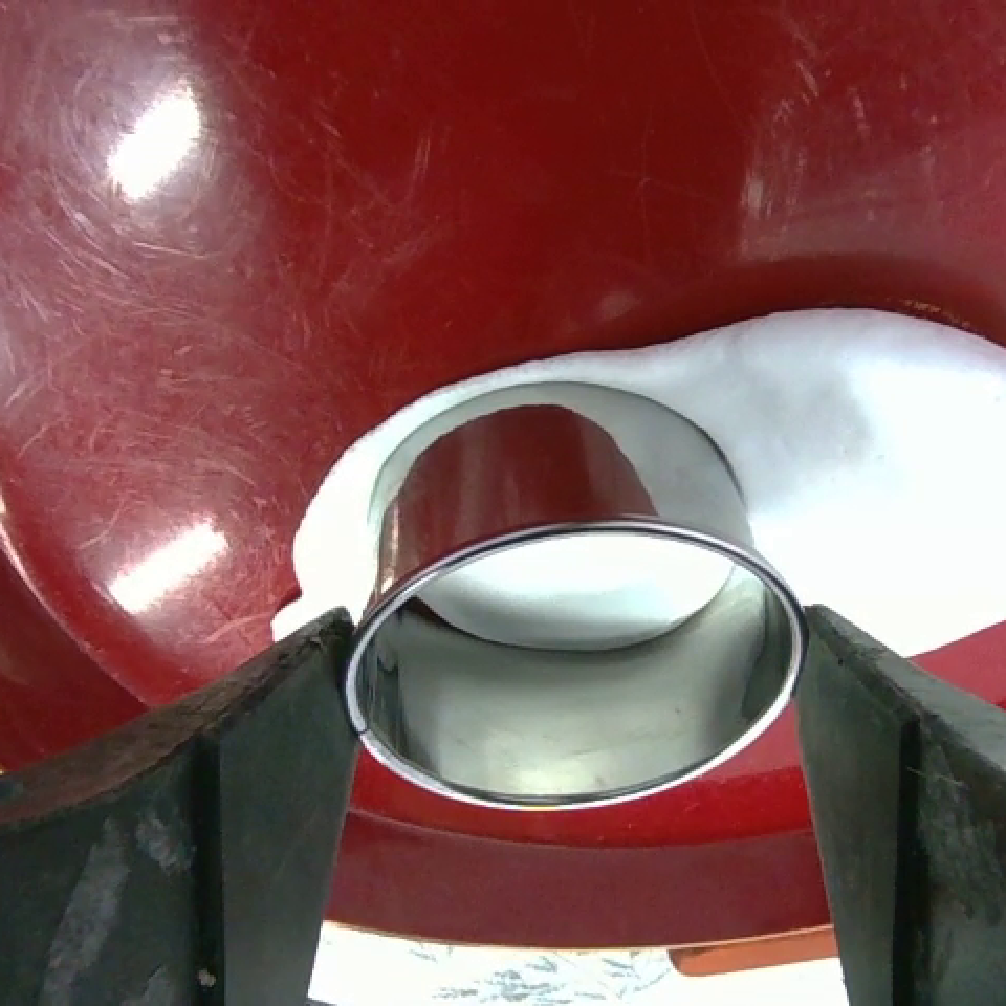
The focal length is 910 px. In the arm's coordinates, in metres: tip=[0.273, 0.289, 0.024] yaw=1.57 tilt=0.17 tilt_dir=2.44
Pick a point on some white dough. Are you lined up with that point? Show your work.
White dough: pixel (908, 441)
Spot straight below the gripper: (568, 569)
Offset right in the image ~ 0.051 m
Offset up in the image ~ 0.030 m
Image right, in the arm's axes = (cos(yaw), sin(yaw)) = (cos(1.57), sin(1.57)) = (0.001, 1.000)
Image up, in the arm's axes = (-sin(yaw), cos(yaw)) = (-1.000, 0.001)
Move = offset right * image right + offset up * image up = 0.051 * (0.001, 1.000) + 0.030 * (-1.000, 0.001) = (-0.030, 0.051) m
Target = tip + move = (0.273, 0.289) + (-0.030, 0.051) = (0.243, 0.340) m
Distance to move = sqrt((-0.030)**2 + 0.051**2) = 0.059 m
Lined up (within 0.02 m)? 0.059 >= 0.02, so no
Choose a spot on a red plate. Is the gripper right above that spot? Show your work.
Red plate: pixel (242, 214)
Spot straight below the gripper: (568, 569)
Offset right in the image ~ -0.040 m
Offset up in the image ~ 0.064 m
Image right, in the arm's axes = (cos(yaw), sin(yaw)) = (cos(1.57), sin(1.57)) = (0.001, 1.000)
Image up, in the arm's axes = (-sin(yaw), cos(yaw)) = (-1.000, 0.001)
Move = offset right * image right + offset up * image up = -0.040 * (0.001, 1.000) + 0.064 * (-1.000, 0.001) = (-0.064, -0.040) m
Target = tip + move = (0.273, 0.289) + (-0.064, -0.040) = (0.209, 0.249) m
Distance to move = sqrt((-0.064)**2 + (-0.040)**2) = 0.075 m
Lined up (within 0.02 m)? 0.075 >= 0.02, so no
